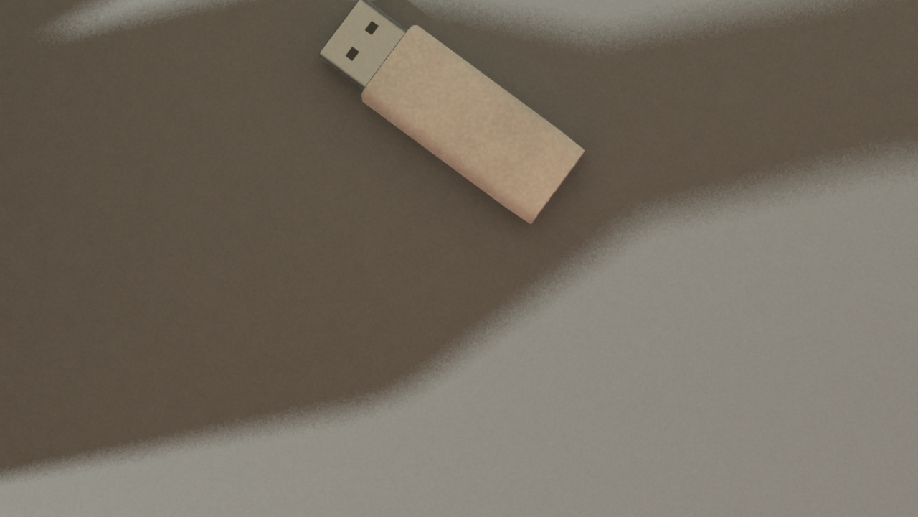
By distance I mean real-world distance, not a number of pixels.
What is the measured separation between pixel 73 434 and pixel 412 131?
3.50 inches

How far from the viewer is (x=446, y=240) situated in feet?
1.67

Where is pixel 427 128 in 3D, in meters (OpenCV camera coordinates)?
(-0.006, -0.025, 0.501)

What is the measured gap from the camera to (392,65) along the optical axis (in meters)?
0.50

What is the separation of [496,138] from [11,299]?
0.329ft

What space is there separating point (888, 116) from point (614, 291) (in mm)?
64

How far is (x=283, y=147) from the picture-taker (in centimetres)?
51.0

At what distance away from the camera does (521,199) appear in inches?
19.68

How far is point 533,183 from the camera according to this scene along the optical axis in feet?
1.64

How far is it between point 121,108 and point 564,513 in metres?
0.12

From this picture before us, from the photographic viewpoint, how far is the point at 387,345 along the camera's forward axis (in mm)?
508

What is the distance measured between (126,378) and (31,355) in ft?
0.06

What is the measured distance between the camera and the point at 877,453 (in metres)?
0.51

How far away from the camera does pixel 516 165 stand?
500 mm

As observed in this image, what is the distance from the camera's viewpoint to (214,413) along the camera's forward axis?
50.7 cm

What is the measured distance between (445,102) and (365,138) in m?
0.02

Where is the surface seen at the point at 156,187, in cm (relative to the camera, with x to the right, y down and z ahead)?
(-6.0, -1.4, 50.9)

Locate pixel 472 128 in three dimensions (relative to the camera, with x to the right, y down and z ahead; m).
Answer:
(0.003, -0.025, 0.501)
